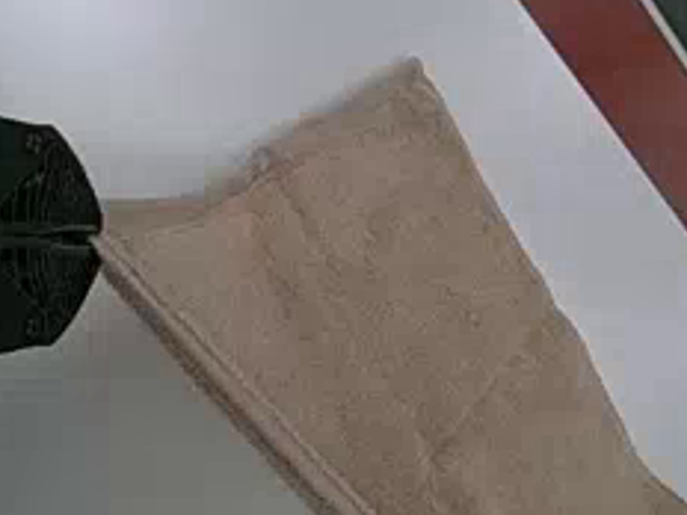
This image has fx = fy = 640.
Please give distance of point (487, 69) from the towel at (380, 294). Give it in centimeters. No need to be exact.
Somewhere around 22 centimeters.
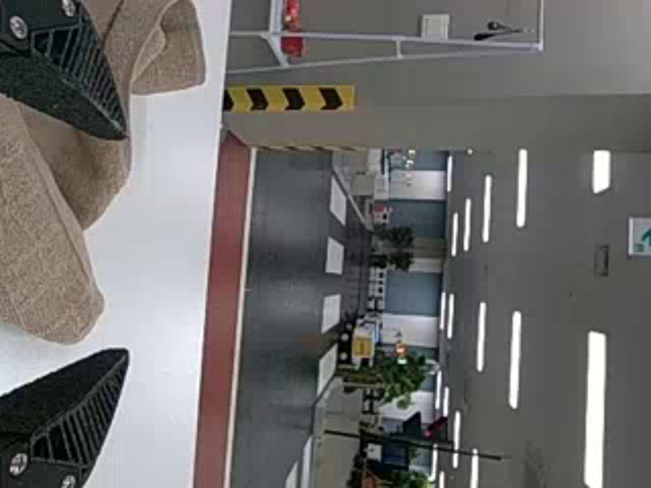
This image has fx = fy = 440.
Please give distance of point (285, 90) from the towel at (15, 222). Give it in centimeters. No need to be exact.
Somewhere around 215 centimeters.
